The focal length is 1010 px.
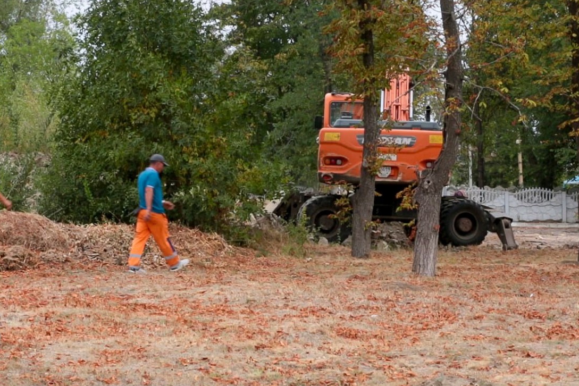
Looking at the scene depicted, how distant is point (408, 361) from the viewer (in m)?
8.34

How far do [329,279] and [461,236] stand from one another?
9.70m

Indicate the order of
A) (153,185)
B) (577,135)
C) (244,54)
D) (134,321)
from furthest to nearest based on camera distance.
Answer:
(244,54) → (577,135) → (153,185) → (134,321)

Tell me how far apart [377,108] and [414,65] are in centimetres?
388

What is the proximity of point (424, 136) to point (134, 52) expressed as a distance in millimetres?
7154

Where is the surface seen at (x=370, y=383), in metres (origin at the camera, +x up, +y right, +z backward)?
(-1.42, 0.61, -7.56)

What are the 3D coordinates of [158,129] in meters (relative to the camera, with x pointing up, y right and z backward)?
(1.17, -2.40, -18.57)

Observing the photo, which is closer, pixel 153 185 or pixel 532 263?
pixel 153 185

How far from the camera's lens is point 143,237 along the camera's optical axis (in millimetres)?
14768

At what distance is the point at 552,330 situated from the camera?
391 inches

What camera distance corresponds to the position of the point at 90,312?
1051cm

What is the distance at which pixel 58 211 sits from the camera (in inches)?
754

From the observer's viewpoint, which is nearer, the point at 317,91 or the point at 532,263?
the point at 532,263

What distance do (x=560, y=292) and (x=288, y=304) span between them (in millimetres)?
4068

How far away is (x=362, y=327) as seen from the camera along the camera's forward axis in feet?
33.1

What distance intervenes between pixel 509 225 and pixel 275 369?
1687 centimetres

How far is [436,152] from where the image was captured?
2226 centimetres

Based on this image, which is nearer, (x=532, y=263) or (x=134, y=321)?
(x=134, y=321)

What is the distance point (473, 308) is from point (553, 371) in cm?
372

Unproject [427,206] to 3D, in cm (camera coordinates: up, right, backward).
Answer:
(-20, 200, -1461)

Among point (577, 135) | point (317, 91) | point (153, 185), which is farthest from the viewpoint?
point (317, 91)

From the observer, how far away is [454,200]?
2377 cm

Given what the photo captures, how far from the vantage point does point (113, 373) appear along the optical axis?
7.63m
